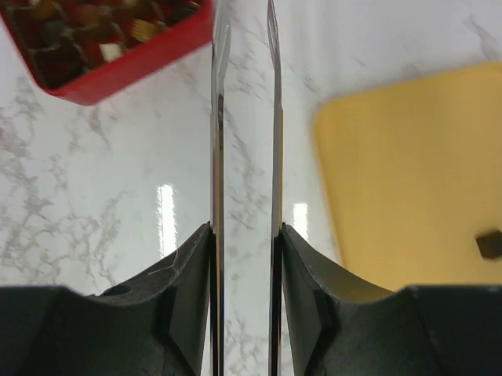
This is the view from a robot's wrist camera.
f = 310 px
Is the TCP nearer the yellow tray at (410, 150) or the red box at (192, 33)?
=> red box
